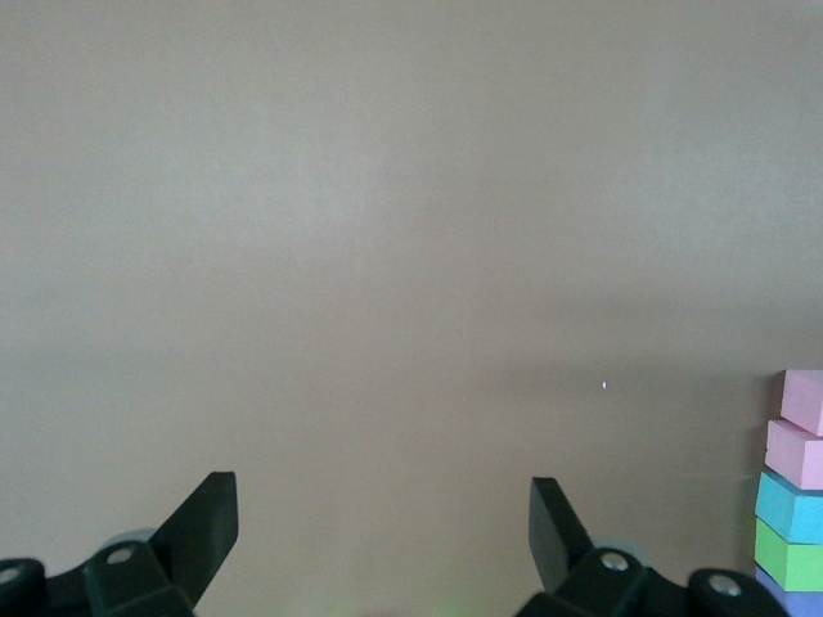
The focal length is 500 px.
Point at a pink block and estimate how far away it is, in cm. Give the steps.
Pixel: (804, 401)
Endpoints: (801, 370), (801, 428)
Apparent size = 428 − 370 = 58 px
Physical size ≈ 6.9 cm
Depth = focal length × physical size / apparent size = 500 × 6.9 / 58 = 59.5 cm
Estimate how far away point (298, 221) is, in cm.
60.8
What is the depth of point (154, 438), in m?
0.645
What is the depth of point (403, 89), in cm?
58.7
